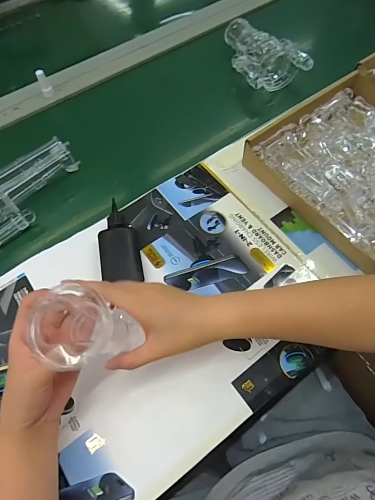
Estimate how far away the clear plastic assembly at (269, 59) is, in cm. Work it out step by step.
Endpoints: (225, 29), (292, 80)
True span ≈ 17.0 cm
Span in pixels = √((292 − 225)² + (80 − 29)²) = 84 px
Focal length ≈ 320 px
Depth = focal length × true span / span in pixels = 320 × 17.0 / 84 = 64.8 cm
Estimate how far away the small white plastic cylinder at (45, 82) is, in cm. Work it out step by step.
Endpoints: (37, 69), (50, 97)
True span ≈ 6.0 cm
Span in pixels = √((50 − 37)² + (97 − 69)²) = 31 px
Depth = focal length × true span / span in pixels = 320 × 6.0 / 31 = 61.9 cm
